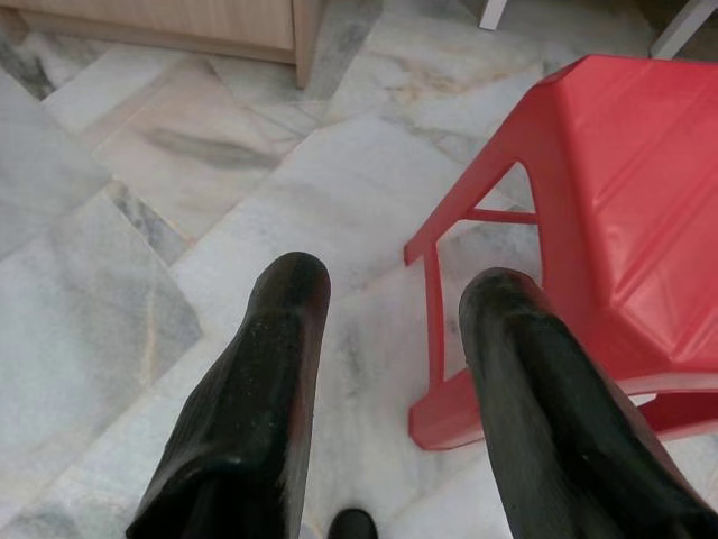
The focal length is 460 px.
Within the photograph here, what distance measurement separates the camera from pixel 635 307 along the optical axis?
284 mm

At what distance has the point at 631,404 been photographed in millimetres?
63

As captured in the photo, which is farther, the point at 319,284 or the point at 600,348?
the point at 600,348

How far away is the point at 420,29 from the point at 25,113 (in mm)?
805

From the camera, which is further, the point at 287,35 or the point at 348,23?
the point at 348,23

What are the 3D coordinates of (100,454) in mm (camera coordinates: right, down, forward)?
(-354, 255, 617)

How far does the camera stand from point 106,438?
62.5cm

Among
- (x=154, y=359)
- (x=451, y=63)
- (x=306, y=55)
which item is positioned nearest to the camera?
(x=154, y=359)

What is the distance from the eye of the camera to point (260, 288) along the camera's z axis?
0.299ft

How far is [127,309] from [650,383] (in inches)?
26.88

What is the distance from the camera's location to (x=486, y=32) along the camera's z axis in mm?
1020

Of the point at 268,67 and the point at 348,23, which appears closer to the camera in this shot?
the point at 268,67

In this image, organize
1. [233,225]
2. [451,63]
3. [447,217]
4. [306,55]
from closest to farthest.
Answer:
[447,217], [233,225], [306,55], [451,63]

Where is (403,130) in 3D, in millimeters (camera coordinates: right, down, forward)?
(86, -269, 890)

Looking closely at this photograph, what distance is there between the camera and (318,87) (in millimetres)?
909

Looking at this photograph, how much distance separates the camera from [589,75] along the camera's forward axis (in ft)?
1.200

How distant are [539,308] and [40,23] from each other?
1112 millimetres

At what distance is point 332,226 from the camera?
791 mm

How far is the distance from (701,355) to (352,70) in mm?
837

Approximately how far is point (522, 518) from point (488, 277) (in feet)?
0.154

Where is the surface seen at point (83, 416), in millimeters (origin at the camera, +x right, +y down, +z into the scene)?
(-388, 209, 634)

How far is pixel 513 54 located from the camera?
1001mm

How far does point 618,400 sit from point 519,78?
3.462 ft
